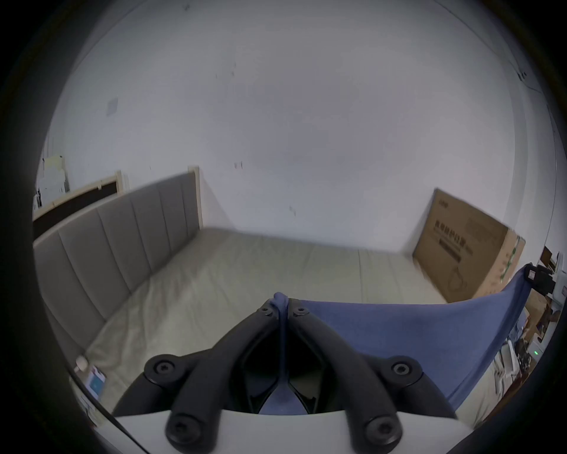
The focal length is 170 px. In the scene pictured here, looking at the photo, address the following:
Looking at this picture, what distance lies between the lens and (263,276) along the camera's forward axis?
2.230 ft

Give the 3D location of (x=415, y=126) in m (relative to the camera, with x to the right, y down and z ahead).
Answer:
(0.764, -0.589, 0.650)

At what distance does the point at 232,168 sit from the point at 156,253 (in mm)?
600

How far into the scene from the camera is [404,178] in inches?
31.43

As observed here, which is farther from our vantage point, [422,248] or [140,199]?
[422,248]

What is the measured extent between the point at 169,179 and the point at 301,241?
801mm

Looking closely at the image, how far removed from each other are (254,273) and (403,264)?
0.884m

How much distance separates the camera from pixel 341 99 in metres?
0.667

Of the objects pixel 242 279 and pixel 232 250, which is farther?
pixel 232 250

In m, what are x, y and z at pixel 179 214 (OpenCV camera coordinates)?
(-0.540, -0.070, 0.764)

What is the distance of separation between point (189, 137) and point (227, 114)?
28.1cm

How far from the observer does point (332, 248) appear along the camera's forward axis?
95.2 cm

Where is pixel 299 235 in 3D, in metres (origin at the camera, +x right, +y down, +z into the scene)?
(0.098, 0.047, 1.016)

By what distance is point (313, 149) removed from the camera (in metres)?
0.803

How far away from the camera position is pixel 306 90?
0.667 metres

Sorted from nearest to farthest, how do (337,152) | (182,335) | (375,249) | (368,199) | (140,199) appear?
(182,335) → (140,199) → (337,152) → (368,199) → (375,249)

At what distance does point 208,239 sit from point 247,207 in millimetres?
294

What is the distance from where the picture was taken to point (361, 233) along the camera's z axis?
38.16 inches

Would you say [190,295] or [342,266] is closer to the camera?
[190,295]

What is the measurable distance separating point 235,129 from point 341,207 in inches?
29.00

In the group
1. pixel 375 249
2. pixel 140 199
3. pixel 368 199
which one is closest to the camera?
pixel 140 199

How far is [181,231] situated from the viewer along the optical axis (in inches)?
31.01

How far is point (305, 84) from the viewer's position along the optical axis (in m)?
0.654
